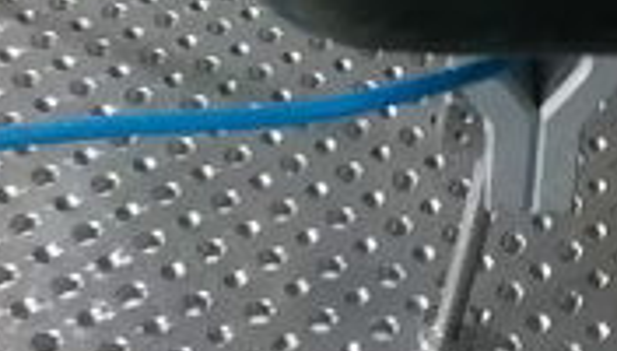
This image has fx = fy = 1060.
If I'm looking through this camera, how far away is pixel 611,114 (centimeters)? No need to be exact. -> Its depth is about 40 centimeters.
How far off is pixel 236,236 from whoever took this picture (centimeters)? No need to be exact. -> About 36 centimeters from the camera.
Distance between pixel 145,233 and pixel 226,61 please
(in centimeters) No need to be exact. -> roughly 8 centimeters
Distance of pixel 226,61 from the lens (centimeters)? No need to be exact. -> The camera is 41 centimeters from pixel 226,61.
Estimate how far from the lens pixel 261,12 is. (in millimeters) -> Around 425 millimeters.
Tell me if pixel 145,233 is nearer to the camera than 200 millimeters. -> No
